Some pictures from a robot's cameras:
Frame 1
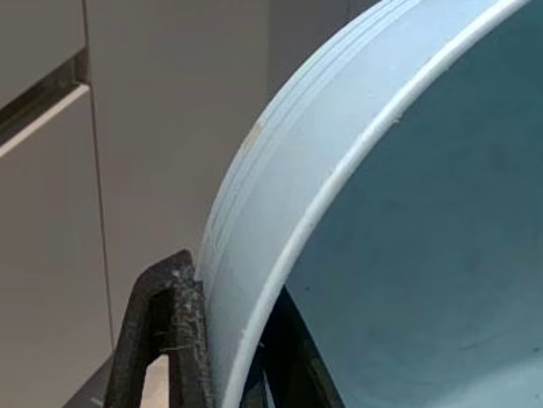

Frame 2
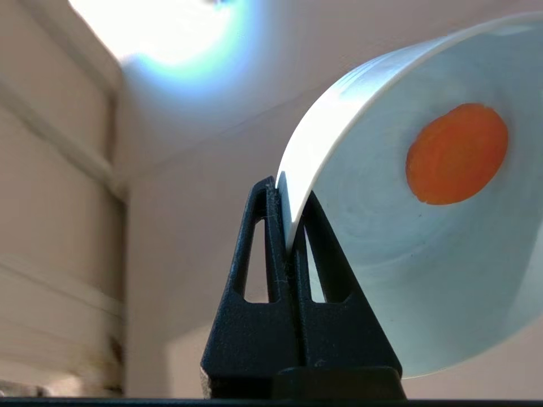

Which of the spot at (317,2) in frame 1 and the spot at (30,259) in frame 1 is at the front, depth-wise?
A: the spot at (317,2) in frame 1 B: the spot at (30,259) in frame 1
B
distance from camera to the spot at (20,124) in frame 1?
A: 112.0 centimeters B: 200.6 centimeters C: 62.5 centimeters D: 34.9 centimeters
C
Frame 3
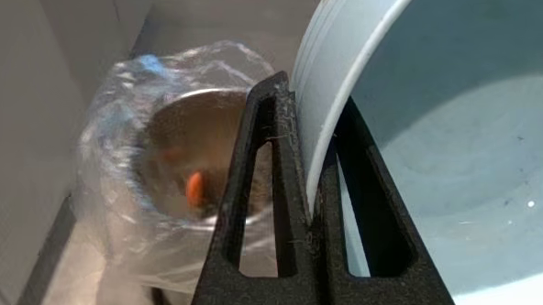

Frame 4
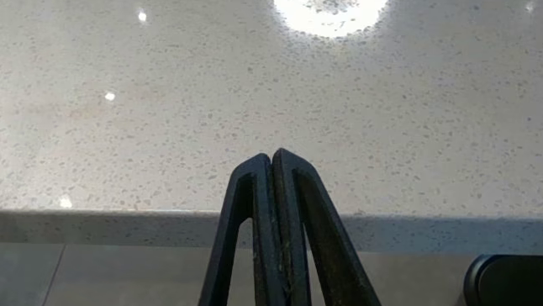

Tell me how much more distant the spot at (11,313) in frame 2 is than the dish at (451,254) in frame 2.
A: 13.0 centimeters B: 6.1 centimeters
A
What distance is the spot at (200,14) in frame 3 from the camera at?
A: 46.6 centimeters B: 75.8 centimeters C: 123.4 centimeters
C
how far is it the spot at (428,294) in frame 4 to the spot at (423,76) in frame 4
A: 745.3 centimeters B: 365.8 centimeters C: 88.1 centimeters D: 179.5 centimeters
C
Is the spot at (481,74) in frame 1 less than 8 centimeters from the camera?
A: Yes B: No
B
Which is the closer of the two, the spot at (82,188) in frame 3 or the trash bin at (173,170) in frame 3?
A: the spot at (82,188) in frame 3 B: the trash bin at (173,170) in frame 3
A
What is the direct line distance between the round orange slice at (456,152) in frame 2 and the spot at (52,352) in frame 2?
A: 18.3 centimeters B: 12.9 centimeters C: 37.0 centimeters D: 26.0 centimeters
C
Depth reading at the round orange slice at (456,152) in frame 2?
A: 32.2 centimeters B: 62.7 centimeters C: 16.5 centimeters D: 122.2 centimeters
C
